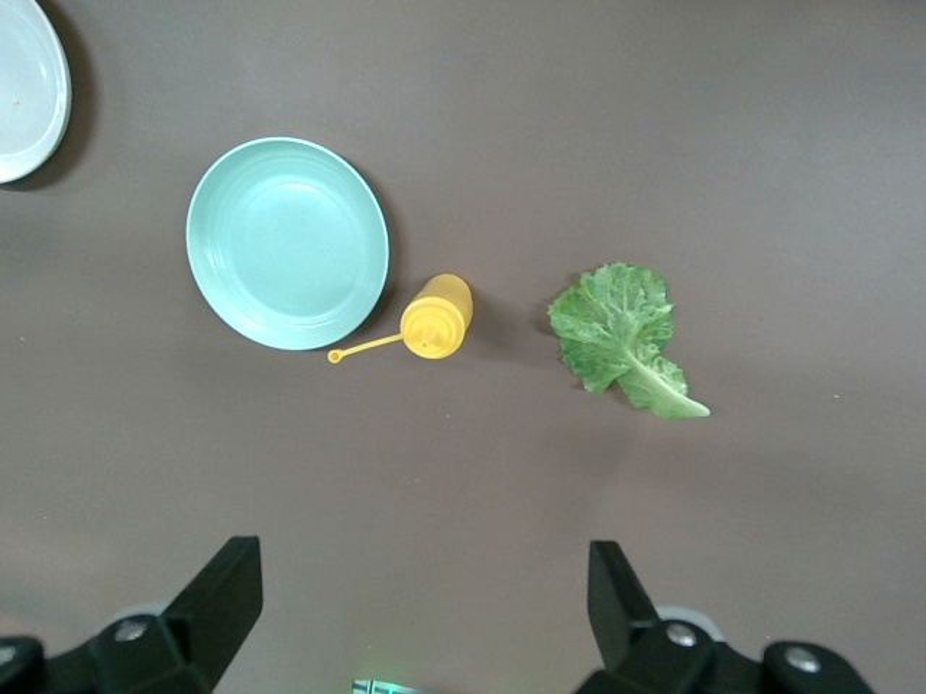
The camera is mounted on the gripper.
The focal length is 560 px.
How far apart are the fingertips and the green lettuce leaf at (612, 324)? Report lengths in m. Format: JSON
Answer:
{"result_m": 0.397}
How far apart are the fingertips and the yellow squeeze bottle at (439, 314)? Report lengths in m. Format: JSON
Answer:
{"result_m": 0.258}
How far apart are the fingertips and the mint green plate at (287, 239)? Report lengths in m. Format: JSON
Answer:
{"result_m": 0.448}
